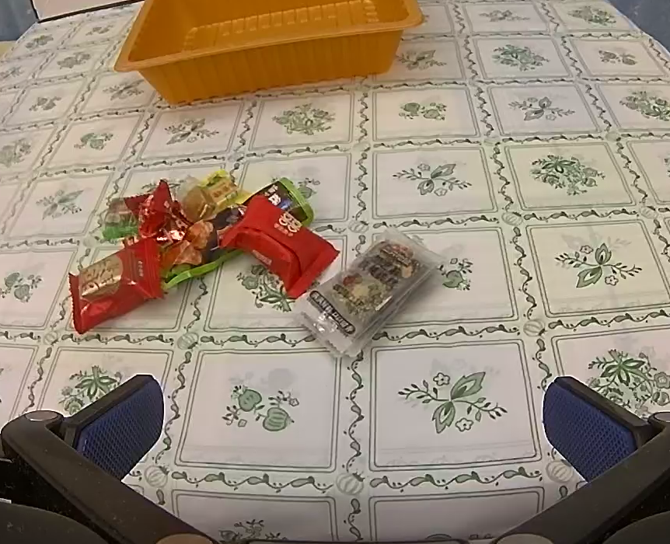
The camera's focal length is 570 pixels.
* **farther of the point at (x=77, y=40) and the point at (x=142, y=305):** point at (x=77, y=40)
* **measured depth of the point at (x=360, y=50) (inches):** 18.9
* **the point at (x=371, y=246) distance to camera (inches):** 13.7
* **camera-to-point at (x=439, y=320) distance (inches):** 13.0
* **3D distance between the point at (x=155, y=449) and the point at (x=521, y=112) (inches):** 14.8
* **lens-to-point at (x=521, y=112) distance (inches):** 17.9
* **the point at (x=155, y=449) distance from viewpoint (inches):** 11.6
